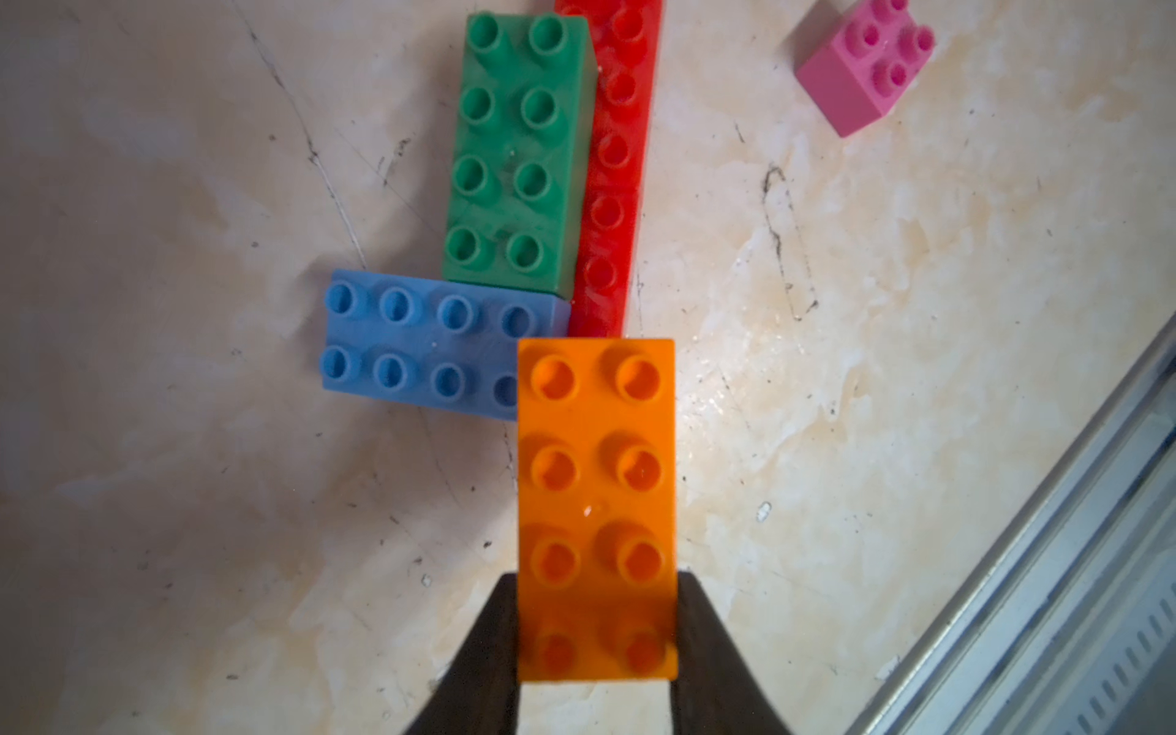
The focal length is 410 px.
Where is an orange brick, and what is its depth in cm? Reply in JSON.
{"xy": [598, 560], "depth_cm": 8.1}
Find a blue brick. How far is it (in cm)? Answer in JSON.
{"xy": [422, 340], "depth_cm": 10.7}
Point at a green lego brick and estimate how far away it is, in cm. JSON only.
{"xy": [528, 65], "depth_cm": 10.4}
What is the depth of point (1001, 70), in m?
0.179
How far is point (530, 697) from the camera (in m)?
0.152
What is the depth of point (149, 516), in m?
0.121
